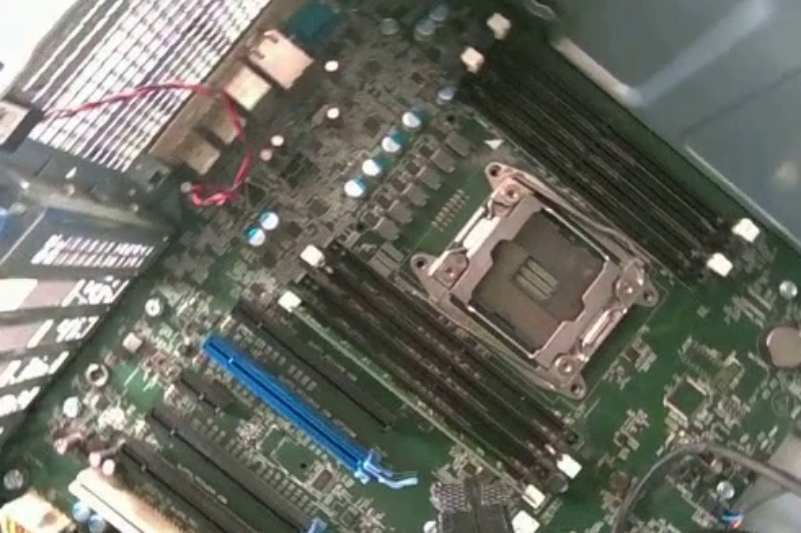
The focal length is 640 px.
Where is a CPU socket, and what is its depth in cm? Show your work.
Location: (542, 281)
Endpoints: (468, 223), (608, 333)
Apparent size = sqrt((608 - 468)^2 + (333 - 223)^2) = 178 px
True size: about 8.3 cm
Distance = focal length * true size / apparent size = 640 * 8.3 / 178 = 29.8 cm
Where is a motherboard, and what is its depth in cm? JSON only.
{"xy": [465, 277], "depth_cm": 29.5}
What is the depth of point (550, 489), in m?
0.289
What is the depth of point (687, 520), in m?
0.303
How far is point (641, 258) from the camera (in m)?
0.300
